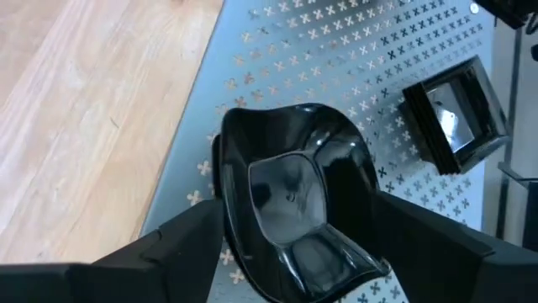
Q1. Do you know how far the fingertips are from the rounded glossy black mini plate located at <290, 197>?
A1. 1.7 centimeters

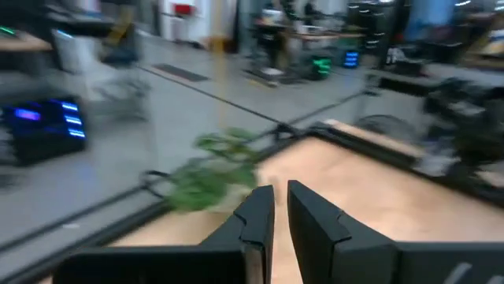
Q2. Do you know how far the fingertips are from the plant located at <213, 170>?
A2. 27.5 centimeters

